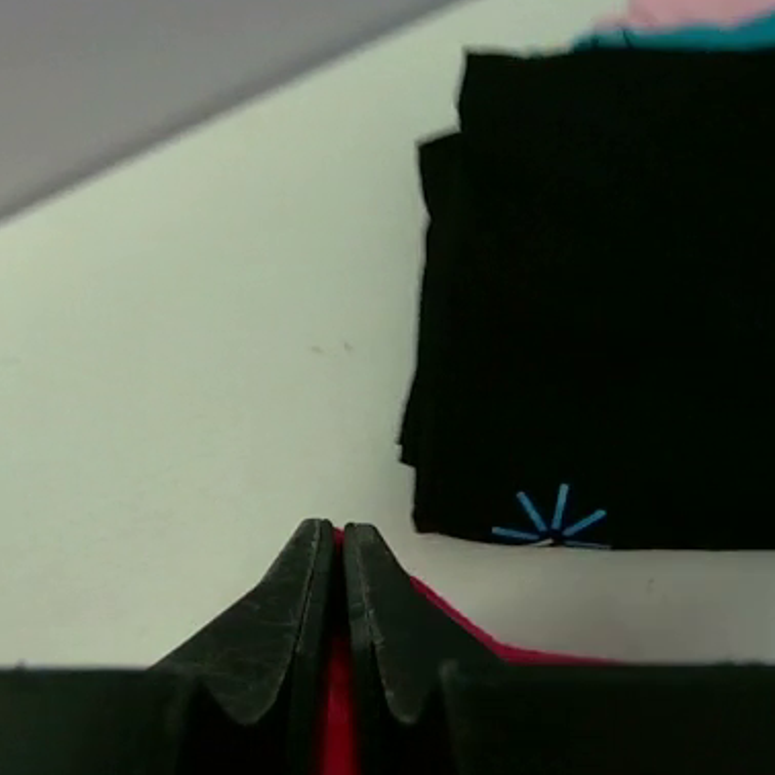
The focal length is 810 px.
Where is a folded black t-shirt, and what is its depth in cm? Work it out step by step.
Location: (714, 286)
Edges: (699, 48), (699, 548)
Size in pixels = 548 - 48 = 500 px
Actual size ≈ 22.0 cm
Depth = focal length * actual size / size in pixels = 810 * 22.0 / 500 = 35.6 cm
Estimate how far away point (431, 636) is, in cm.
8.9
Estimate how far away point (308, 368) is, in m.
0.430
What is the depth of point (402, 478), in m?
0.404
